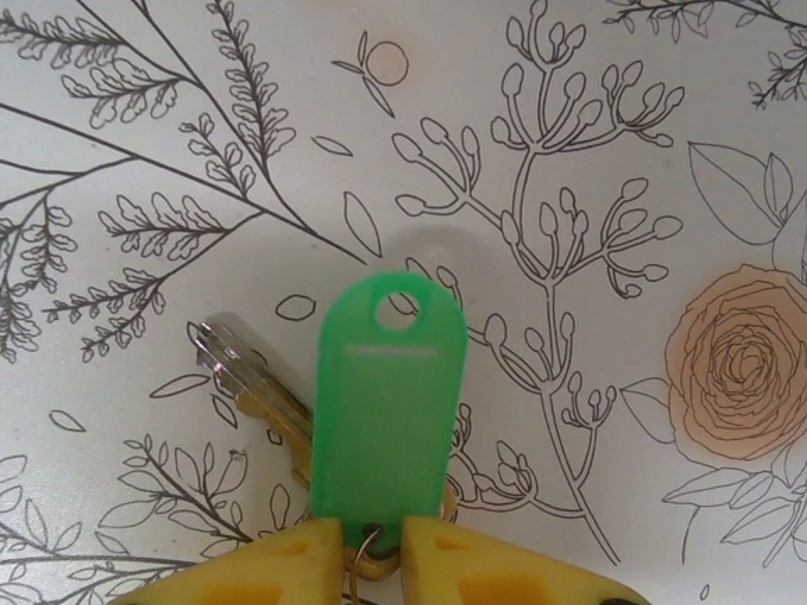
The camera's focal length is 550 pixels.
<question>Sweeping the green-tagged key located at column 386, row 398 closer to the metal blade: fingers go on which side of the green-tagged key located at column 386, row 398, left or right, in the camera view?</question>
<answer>right</answer>
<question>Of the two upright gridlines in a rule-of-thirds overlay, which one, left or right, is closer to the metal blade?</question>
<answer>left</answer>
